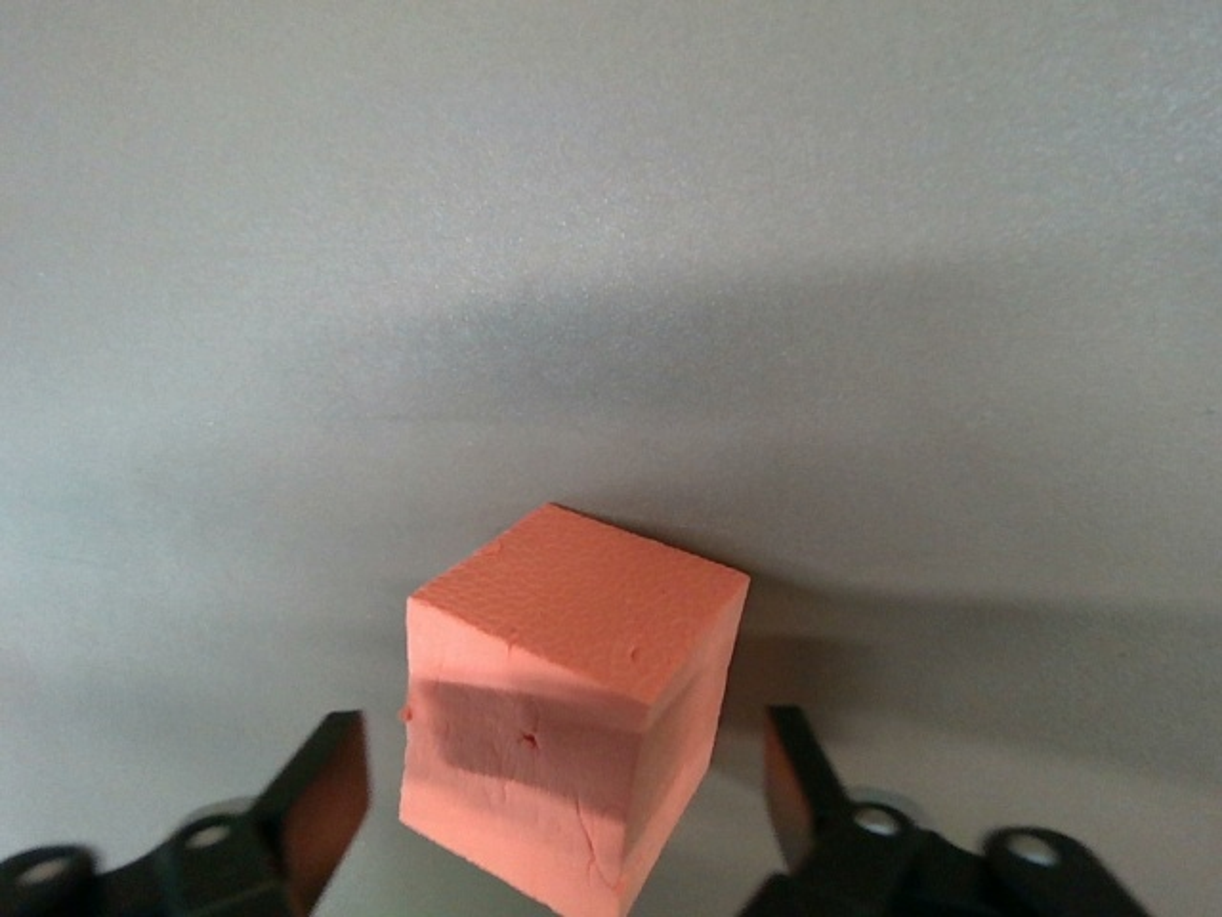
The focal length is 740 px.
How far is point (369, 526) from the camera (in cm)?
24.5
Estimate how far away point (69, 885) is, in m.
0.10
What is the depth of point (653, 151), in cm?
17.2
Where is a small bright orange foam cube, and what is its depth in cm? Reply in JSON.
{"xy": [569, 650], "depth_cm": 14.4}
